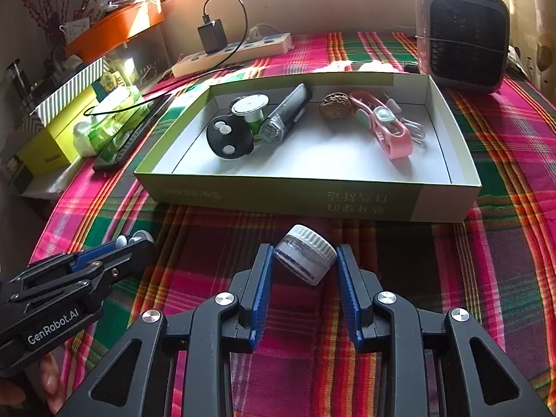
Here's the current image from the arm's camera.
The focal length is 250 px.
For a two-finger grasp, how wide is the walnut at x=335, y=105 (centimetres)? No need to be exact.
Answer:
3cm
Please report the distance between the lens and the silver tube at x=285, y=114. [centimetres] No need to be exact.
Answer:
20cm
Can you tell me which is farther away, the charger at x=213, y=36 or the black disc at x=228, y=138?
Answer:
the charger
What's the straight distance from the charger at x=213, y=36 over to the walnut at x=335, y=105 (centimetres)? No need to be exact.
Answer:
36cm
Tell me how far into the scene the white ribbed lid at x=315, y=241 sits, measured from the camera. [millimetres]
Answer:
111mm
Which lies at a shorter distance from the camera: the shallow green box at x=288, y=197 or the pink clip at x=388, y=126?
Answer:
the shallow green box
